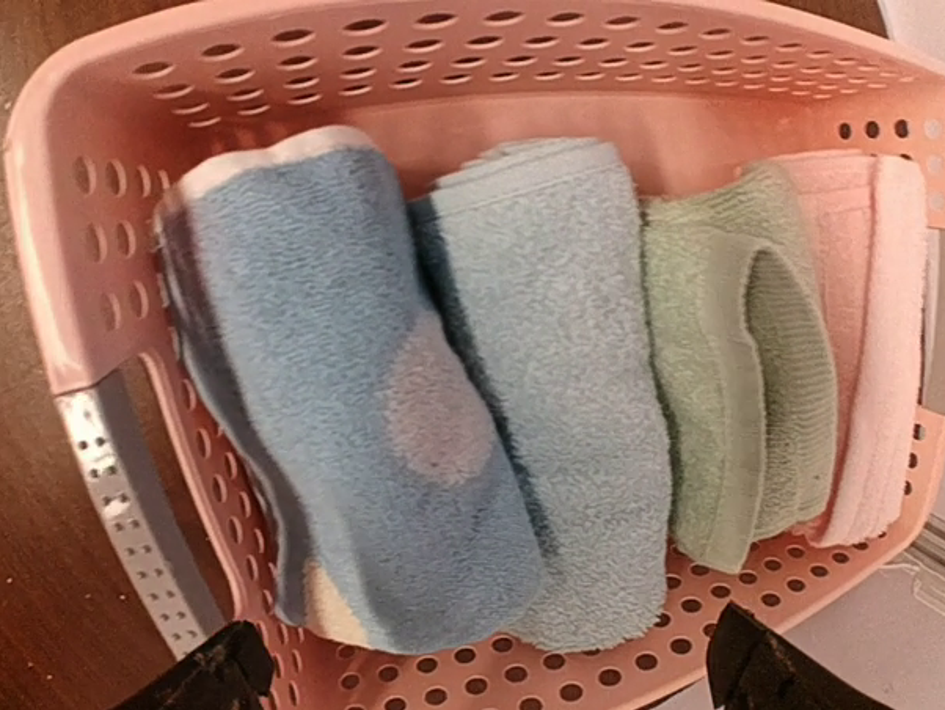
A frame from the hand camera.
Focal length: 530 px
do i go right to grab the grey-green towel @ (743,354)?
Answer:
yep
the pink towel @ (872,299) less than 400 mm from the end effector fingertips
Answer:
yep
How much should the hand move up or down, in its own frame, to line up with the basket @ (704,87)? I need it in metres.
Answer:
up by 0.118
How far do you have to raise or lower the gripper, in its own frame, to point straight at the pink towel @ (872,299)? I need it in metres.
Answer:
up by 0.049
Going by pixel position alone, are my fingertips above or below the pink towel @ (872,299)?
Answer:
below
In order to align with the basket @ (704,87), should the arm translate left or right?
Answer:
right
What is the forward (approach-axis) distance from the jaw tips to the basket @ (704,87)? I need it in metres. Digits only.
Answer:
0.138
